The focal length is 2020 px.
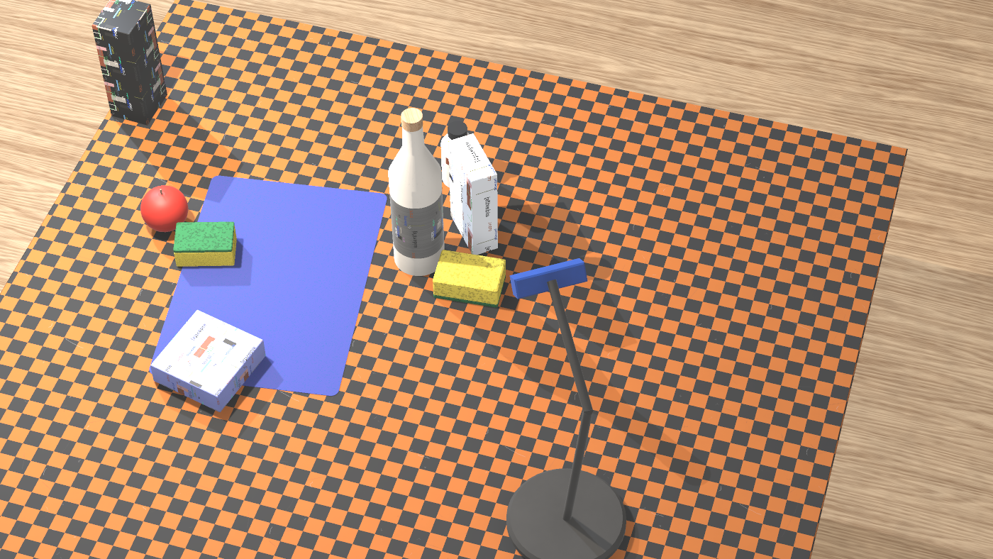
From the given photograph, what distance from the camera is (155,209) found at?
301.3 centimetres

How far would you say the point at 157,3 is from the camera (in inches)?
179.11

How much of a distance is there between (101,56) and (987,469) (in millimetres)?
1776

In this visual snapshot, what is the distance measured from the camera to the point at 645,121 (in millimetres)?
3204

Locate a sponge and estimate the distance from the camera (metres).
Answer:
(205, 244), 2.993 metres

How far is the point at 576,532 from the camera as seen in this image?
2691 millimetres

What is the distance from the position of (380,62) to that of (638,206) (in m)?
0.517

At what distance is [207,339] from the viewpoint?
287.8 cm

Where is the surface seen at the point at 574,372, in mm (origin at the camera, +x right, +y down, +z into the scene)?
(94, 112, 2428)

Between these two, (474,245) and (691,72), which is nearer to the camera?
(474,245)

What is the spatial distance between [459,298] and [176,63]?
0.689m

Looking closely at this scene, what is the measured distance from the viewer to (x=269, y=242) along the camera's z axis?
304.5cm

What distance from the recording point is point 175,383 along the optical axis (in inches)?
112.17

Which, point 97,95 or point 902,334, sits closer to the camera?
point 902,334

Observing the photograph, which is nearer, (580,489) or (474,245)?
(580,489)

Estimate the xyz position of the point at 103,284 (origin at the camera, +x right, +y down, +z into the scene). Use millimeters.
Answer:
(-584, 7, 2996)

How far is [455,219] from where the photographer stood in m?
3.061

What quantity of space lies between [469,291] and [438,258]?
0.271 feet
